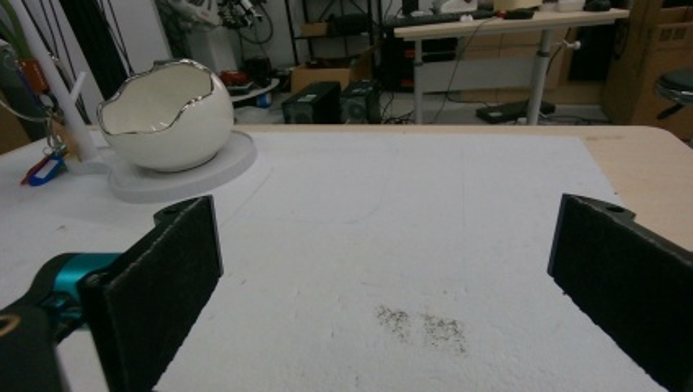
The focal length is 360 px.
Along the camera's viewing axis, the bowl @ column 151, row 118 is 424 millimeters out.
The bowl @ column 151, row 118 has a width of 129 millimeters.
